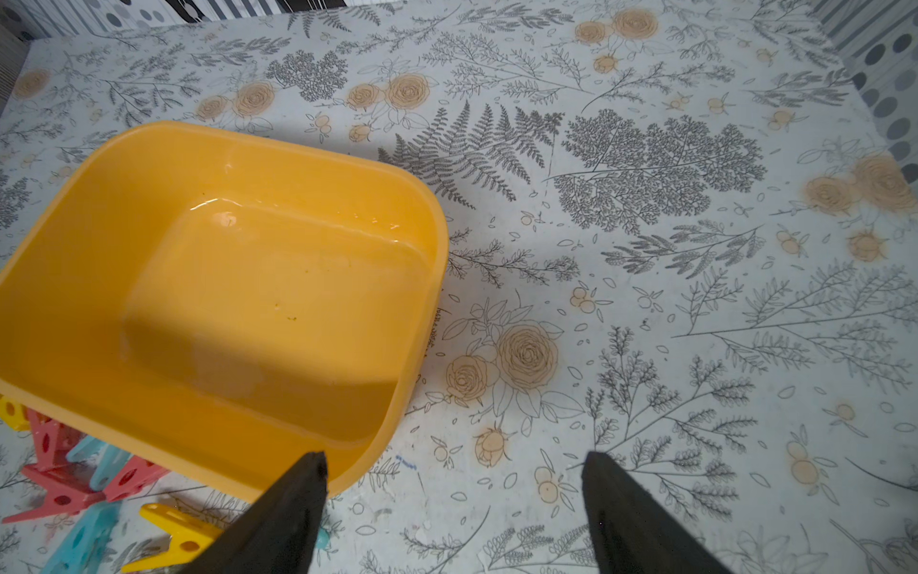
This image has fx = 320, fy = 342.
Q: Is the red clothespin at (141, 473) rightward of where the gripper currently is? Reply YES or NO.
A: NO
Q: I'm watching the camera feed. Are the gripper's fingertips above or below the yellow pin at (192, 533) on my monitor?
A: above
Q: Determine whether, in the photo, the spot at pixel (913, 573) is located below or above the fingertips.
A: below
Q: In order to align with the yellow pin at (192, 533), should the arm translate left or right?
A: left
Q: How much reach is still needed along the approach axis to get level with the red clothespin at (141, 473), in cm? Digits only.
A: 6.5
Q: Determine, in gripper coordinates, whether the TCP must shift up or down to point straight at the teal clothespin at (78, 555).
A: down
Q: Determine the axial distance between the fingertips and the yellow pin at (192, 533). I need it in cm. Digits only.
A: 4.0
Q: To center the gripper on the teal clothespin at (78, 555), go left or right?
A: left
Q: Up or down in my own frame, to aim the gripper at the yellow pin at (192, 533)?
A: down
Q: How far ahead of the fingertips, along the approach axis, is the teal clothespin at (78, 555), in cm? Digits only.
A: 3.8
